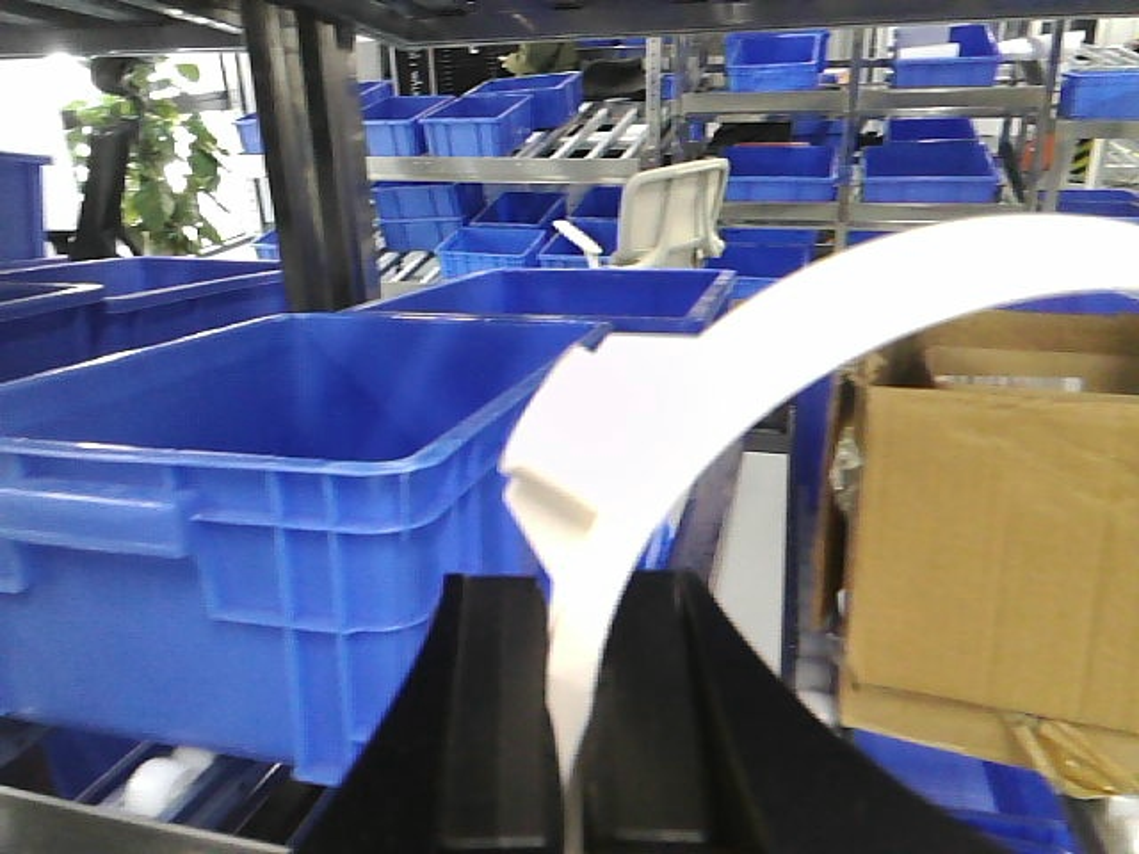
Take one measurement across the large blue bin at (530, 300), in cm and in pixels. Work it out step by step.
True size ≈ 34.9 cm
Edges: (387, 300), (725, 300)
Size in pixels = 725 − 387 = 338 px
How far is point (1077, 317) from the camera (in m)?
0.668
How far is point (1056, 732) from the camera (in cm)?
43.0
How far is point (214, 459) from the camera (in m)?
0.388
